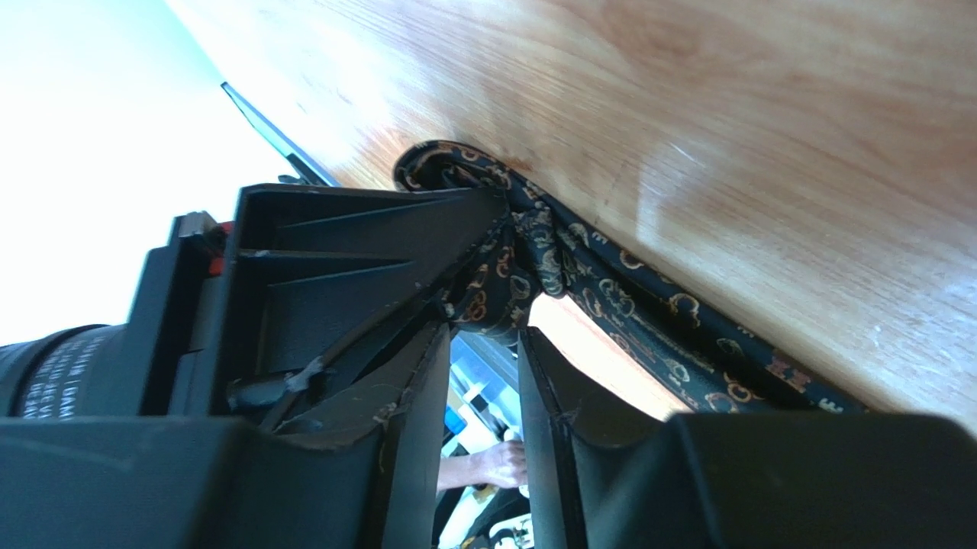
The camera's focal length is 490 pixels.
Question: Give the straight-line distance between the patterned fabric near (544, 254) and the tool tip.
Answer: Around 3.0 centimetres

